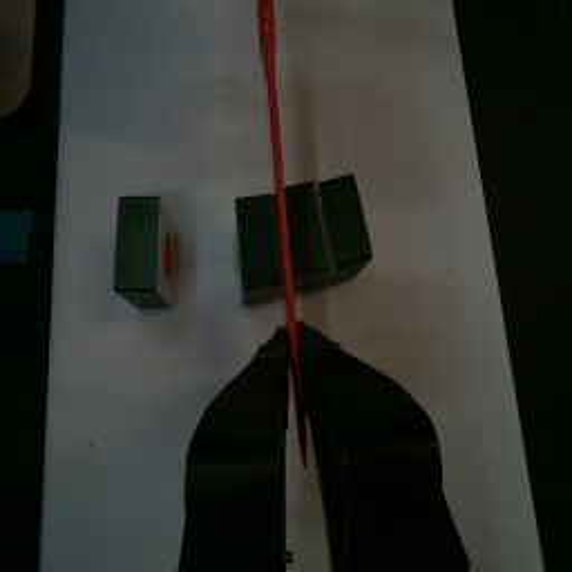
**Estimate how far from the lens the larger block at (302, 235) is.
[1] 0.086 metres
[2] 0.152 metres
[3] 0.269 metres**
2

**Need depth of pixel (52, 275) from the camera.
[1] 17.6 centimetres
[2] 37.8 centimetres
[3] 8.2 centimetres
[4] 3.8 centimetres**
1

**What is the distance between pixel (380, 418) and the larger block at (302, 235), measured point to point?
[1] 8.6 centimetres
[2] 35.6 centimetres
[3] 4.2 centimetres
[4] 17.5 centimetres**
1

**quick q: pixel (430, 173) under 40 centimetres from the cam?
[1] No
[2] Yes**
2

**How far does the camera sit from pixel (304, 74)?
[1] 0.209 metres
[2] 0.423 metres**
1

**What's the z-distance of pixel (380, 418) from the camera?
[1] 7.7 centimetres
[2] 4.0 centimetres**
1

